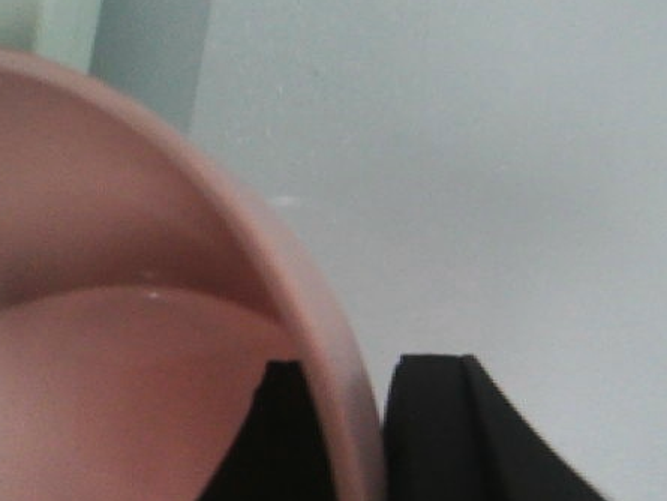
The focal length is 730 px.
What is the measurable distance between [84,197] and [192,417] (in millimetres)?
46

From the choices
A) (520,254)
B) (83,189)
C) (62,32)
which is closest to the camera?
(83,189)

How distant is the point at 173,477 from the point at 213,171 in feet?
0.336

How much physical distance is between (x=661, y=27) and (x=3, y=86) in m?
0.183

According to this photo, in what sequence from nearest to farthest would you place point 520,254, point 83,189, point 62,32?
point 83,189 < point 62,32 < point 520,254

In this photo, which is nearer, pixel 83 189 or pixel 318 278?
pixel 83 189

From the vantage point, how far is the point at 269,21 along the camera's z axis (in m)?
0.231

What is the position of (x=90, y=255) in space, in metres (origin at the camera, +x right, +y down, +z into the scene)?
(-0.047, 0.001, 0.145)

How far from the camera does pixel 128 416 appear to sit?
0.144m

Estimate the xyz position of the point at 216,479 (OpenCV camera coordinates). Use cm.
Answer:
(-1.3, 2.5, 8.2)

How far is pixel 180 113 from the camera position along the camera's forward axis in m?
0.233

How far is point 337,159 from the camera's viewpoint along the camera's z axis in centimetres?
22.6

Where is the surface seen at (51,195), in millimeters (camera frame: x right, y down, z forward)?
(-51, -10, 137)

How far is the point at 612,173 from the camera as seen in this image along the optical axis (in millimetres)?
217

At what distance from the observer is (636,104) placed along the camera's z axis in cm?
21.6

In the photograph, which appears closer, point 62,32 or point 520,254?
point 62,32

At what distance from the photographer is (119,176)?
0.137 m

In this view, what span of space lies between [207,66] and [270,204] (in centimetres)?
4.9

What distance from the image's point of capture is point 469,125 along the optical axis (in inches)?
8.74

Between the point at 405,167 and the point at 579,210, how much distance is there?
54mm

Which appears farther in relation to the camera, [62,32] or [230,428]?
[62,32]

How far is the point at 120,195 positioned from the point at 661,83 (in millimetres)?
163

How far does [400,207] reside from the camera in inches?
8.81
